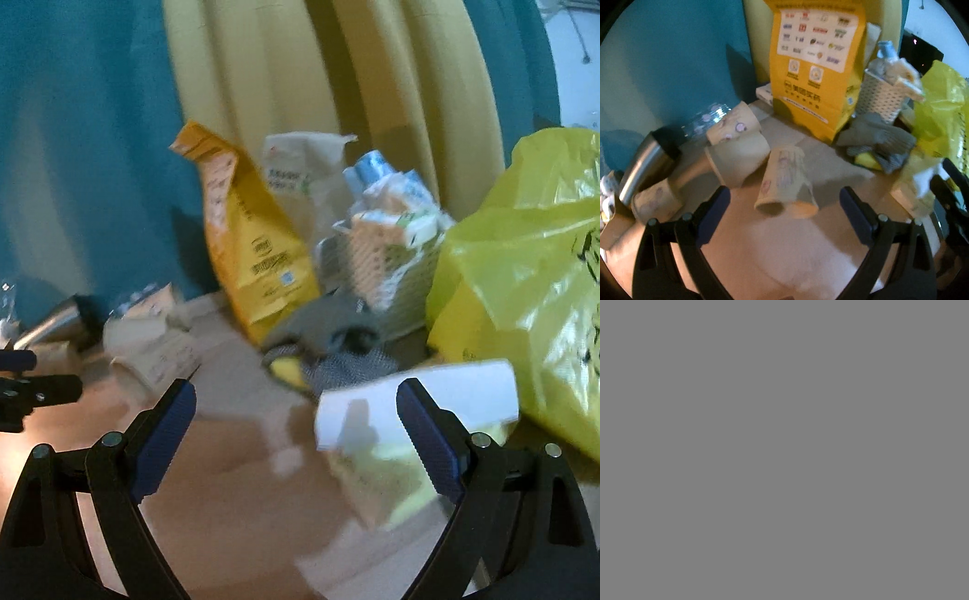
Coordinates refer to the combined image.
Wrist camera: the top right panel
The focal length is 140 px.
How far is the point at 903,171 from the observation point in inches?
7.04

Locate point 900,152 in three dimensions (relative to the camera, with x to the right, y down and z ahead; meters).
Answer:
(0.179, 0.003, 0.165)

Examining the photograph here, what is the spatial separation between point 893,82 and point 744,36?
0.312 meters

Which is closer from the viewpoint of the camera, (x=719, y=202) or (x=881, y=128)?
(x=719, y=202)

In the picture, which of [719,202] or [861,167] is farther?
[861,167]

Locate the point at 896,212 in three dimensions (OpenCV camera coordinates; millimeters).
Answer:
(190, 106, 167)

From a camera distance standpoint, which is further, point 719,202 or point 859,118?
point 859,118

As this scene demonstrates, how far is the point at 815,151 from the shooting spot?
24.8 cm

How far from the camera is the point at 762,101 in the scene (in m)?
0.341

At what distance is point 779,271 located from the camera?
0.135 m

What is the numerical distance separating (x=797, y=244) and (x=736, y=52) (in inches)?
14.55

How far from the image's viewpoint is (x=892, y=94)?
189mm

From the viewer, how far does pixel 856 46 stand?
0.376 feet

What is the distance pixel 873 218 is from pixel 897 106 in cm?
24.0

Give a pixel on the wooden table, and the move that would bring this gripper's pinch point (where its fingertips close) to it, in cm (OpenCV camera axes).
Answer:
(784, 253), offset (0.1, 10.3, 2.2)

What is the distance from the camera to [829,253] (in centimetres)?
14.9

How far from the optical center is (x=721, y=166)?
16.3 cm

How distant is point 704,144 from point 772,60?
20.9cm
